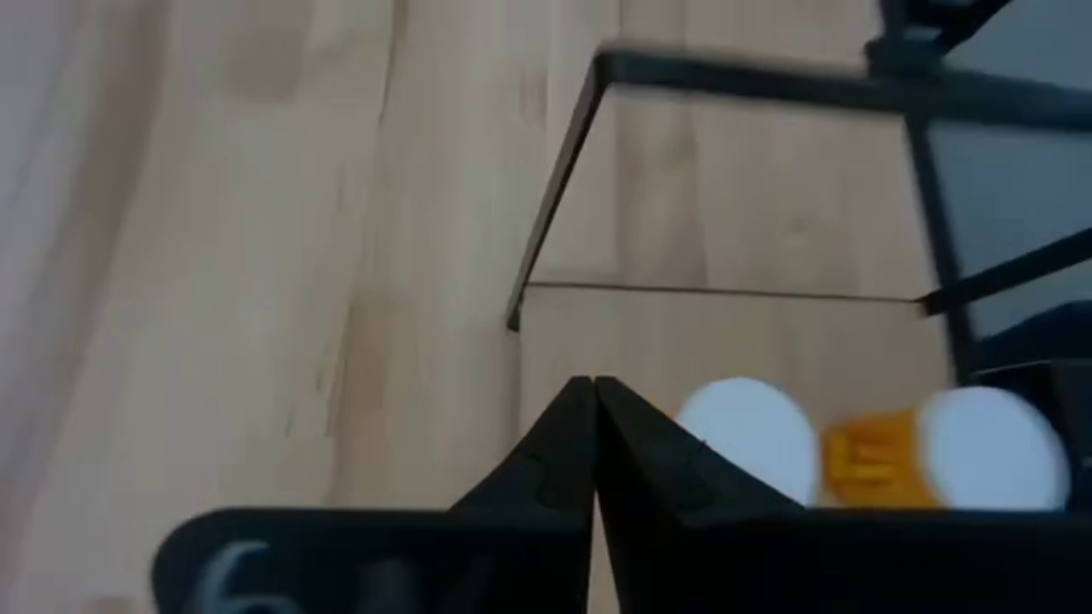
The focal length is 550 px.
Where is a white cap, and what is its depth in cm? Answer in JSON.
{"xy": [737, 415], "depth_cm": 16.5}
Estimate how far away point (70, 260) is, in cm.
25.3
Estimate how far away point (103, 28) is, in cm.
29.2
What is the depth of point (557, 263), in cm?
29.4
